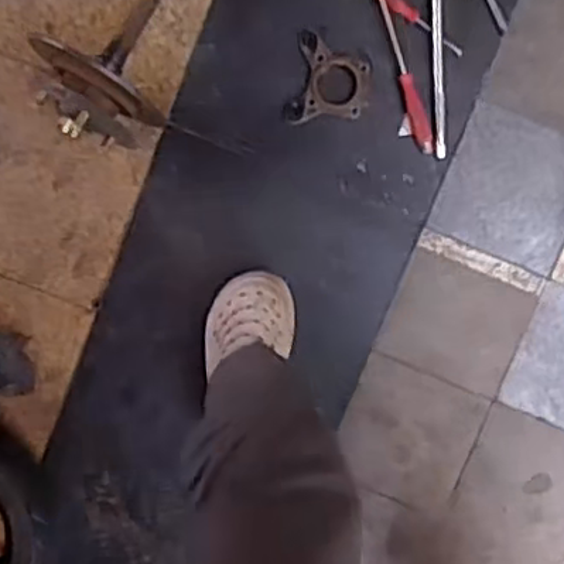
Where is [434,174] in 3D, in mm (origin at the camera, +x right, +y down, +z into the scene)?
(223, -156, 1280)

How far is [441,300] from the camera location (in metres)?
1.297

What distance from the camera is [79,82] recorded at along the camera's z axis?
1.207 m

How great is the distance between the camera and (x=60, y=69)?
1203mm

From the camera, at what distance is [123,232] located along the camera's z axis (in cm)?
133.6

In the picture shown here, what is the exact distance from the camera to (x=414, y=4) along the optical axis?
1.247 m

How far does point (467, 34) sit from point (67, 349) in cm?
74.5

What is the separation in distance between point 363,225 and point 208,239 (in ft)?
0.754

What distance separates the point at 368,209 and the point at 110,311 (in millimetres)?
413

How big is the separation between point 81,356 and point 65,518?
0.829 ft

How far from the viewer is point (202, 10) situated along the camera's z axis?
4.270 feet

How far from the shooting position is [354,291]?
1309 mm

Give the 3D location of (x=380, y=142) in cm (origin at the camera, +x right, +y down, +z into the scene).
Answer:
(14.5, -20.2, 128.5)

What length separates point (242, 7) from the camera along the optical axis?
129.4 centimetres

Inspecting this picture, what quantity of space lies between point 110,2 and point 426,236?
56.4 centimetres

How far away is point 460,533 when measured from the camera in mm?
1292

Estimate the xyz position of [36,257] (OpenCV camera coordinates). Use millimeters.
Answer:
(-363, -33, 1359)

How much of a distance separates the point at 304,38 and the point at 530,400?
621 millimetres
